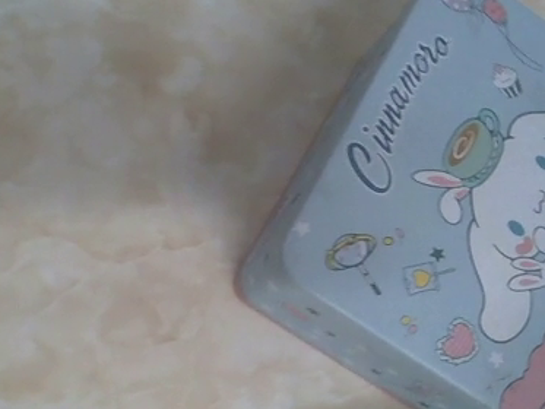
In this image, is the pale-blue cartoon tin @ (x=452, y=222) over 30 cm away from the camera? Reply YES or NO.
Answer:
NO
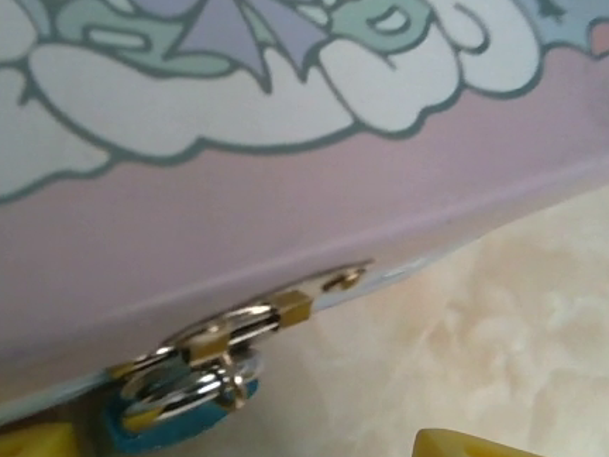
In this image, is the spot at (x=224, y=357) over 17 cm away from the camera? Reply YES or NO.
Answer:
NO
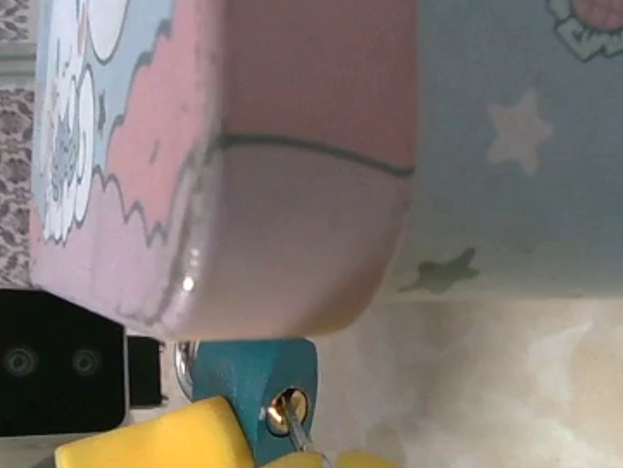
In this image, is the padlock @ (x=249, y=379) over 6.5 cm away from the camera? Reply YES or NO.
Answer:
YES
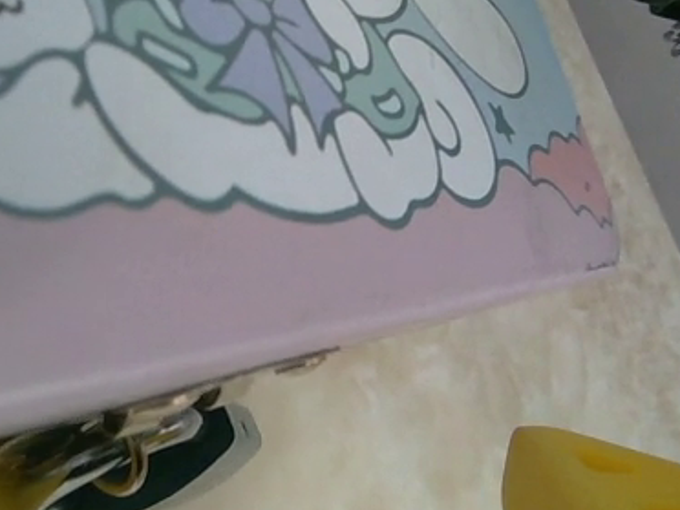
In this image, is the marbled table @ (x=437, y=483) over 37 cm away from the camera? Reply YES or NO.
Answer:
NO
